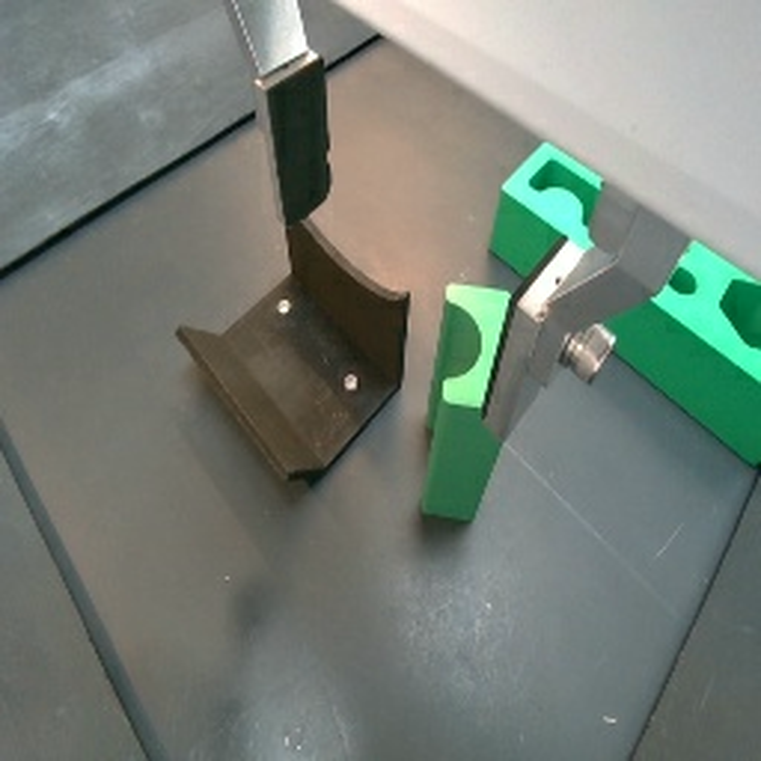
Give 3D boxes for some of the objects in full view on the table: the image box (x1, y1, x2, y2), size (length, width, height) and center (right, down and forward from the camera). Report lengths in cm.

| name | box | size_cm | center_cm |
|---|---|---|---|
| green plastic block | [422, 285, 508, 520] | [5.9, 3.5, 10.1] | [4.6, 1.6, 27.5] |
| black metal bracket | [178, 223, 410, 479] | [11.8, 10.5, 6.0] | [-6.1, -1.6, 31.9] |

